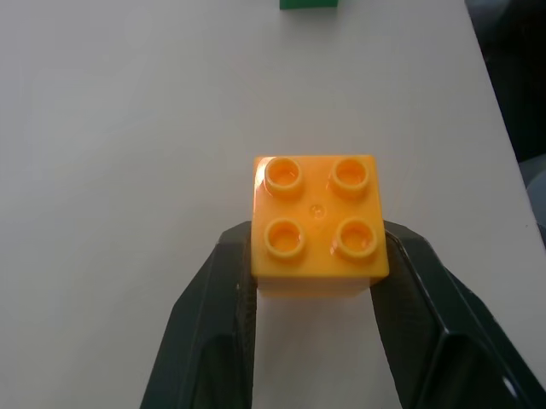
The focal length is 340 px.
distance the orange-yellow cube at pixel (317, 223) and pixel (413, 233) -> Roughly 2.5 cm.
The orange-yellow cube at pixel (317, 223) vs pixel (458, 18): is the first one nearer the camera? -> Yes.
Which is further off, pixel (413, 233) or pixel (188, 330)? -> It's pixel (413, 233).
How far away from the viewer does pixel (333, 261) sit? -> About 7.8 cm.
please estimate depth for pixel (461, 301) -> It's roughly 6.2 cm from the lens.
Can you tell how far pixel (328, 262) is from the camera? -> Estimated at 7.8 cm.
